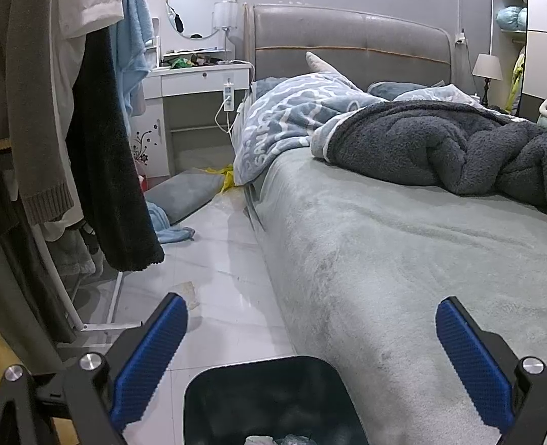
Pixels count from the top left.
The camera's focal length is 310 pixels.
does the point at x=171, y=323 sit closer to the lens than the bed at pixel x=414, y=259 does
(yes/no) Yes.
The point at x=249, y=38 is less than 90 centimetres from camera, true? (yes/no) No.
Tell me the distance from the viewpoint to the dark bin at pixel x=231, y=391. From the lens, the dark bin at pixel x=231, y=391 is about 43.4 centimetres away.
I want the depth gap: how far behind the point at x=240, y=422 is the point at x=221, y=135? How much farther the point at x=221, y=135 is than the point at x=240, y=422 from the camera: 140.9 centimetres.
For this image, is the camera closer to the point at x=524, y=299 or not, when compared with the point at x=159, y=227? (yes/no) Yes.
